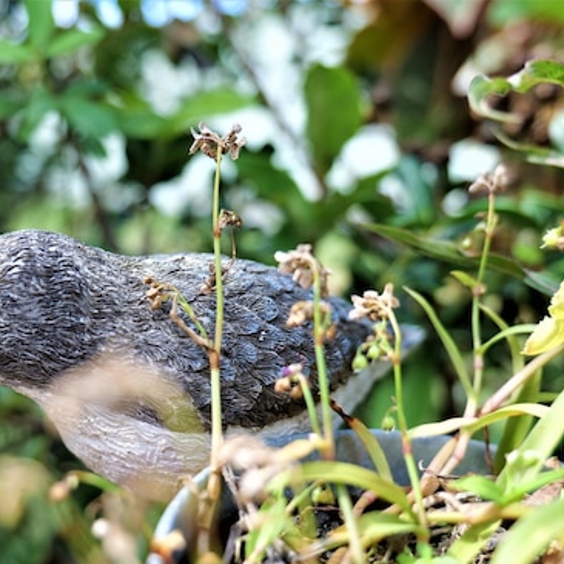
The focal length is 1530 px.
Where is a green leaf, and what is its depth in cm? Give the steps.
Location: (455, 255)
Endpoints: (362, 224), (552, 290)
Span in pixels = √((552 - 362)² + (290 - 224)²) = 201 px
Physical span ≈ 7.1 cm
Distance from the camera = focal length × physical span / span in pixels = 1530 × 7.1 / 201 = 54.0 cm
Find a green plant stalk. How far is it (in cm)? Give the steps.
Location: (218, 322)
Endpoints: (214, 464), (218, 150)
Span in pixels = √((218 - 214)² + (464 - 150)²) = 314 px
Physical span ≈ 8.7 cm
Distance from the camera = focal length × physical span / span in pixels = 1530 × 8.7 / 314 = 42.4 cm
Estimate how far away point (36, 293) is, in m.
0.497
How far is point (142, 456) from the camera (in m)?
0.498
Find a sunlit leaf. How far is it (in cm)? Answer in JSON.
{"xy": [526, 85], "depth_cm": 47.3}
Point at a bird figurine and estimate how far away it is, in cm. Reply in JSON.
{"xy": [131, 350], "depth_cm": 50.1}
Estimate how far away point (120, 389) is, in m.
0.488
